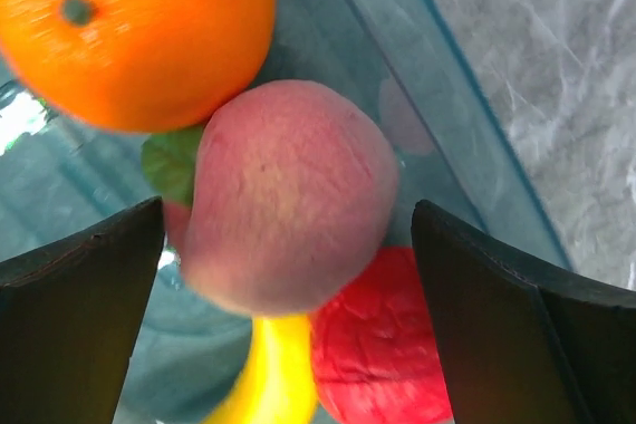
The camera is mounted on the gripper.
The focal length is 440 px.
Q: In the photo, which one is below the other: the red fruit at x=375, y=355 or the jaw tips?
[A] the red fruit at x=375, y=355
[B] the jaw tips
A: [A]
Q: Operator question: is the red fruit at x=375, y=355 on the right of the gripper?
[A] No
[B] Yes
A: [B]
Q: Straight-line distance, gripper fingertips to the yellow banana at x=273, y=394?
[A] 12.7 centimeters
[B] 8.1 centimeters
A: [B]
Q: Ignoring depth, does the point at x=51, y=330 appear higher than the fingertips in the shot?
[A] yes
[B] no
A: [B]
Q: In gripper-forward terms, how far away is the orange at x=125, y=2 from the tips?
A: 1.3 centimeters
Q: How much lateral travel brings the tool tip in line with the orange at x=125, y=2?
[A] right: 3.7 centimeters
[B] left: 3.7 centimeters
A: [B]
